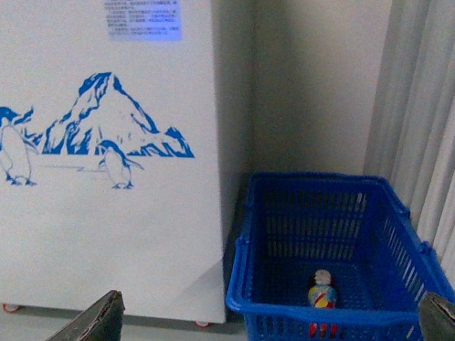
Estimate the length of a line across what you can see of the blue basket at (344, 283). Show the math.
Real span ≈ 34.2 cm
Edges: (231, 274), (454, 292)
Span in pixels = √((454 − 231)² + (292 − 274)²) = 224 px
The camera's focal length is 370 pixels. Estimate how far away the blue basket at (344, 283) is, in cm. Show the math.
Distance = focal length × real span / span in pixels = 370 × 34.2 / 224 = 56.5 cm
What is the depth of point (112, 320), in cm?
9.3
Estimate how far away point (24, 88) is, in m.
0.527
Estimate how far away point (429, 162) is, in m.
0.627
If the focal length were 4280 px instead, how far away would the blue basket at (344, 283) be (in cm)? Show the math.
Distance = focal length × real span / span in pixels = 4280 × 34.2 / 224 = 653.5 cm
